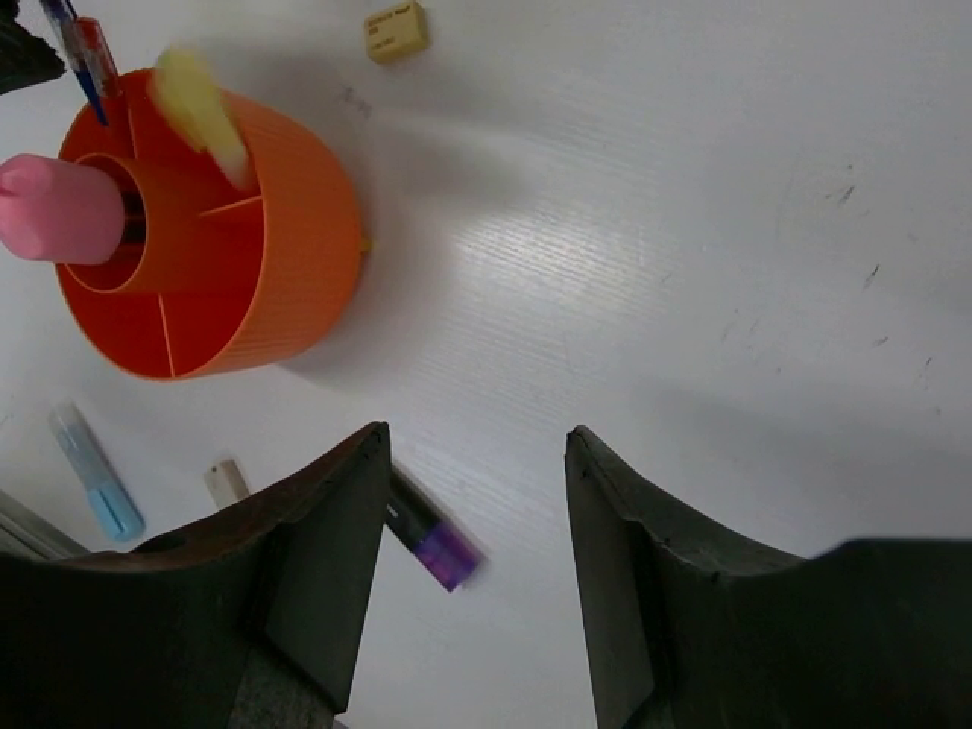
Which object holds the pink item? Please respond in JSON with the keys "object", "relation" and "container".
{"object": "pink item", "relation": "in", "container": "orange round organiser"}
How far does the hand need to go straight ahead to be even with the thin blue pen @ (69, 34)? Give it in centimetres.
Measured along the approach axis, the fingertips are short of the thin blue pen @ (69, 34) by 18.7 cm.
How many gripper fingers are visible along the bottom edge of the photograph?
Two gripper fingers
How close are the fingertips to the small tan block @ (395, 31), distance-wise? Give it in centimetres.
Measured from the fingertips, the small tan block @ (395, 31) is 26.2 cm away.
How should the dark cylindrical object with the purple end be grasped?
Close the jaws gently across its narrow sides.
